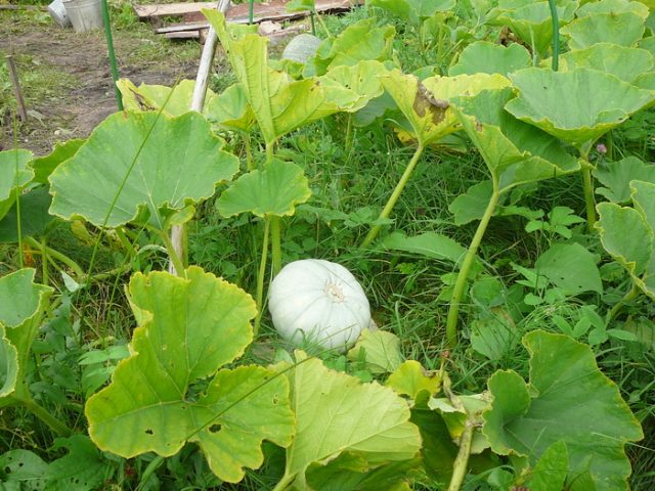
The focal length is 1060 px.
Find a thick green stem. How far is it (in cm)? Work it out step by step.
Position in the image: (467, 269)
Endpoints: (448, 345), (495, 185)
Size in pixels = √((495 - 448)² + (345 - 185)²) = 167 px
Physical size ≈ 38.5 cm
Distance from the camera = focal length × physical size / size in pixels = 1060 × 38.5 / 167 = 244.4 cm
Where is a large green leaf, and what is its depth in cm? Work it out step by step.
Position in the image: (177, 369)
Endpoints: (159, 273), (224, 480)
Size in pixels = √((224 - 159)² + (480 - 273)²) = 217 px
Physical size ≈ 41.5 cm
Distance from the camera = focal length × physical size / size in pixels = 1060 × 41.5 / 217 = 202.7 cm
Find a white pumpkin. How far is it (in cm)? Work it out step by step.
Position in the image: (318, 304)
Endpoints: (270, 285), (369, 323)
Size in pixels = √((369 - 270)² + (323 - 285)²) = 106 px
Physical size ≈ 24.6 cm
Distance from the camera = focal length × physical size / size in pixels = 1060 × 24.6 / 106 = 246.0 cm
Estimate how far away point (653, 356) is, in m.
2.319
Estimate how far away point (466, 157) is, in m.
2.991
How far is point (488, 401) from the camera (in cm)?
212.0
